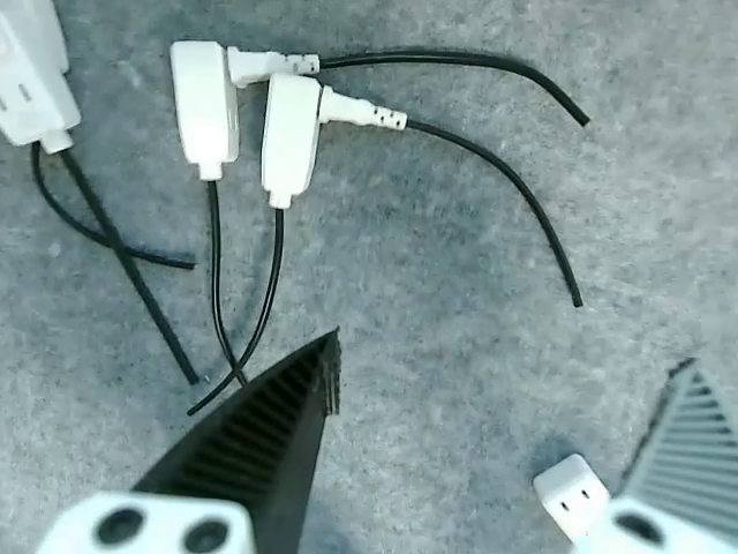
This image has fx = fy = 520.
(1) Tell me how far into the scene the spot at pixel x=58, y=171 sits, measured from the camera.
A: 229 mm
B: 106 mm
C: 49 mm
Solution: A
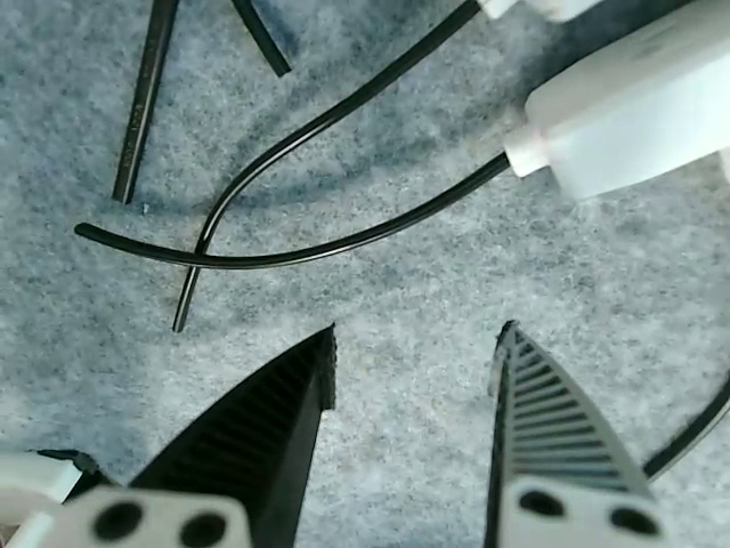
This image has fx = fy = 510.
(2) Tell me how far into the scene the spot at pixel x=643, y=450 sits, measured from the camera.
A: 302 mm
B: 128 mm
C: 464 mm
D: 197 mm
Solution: D
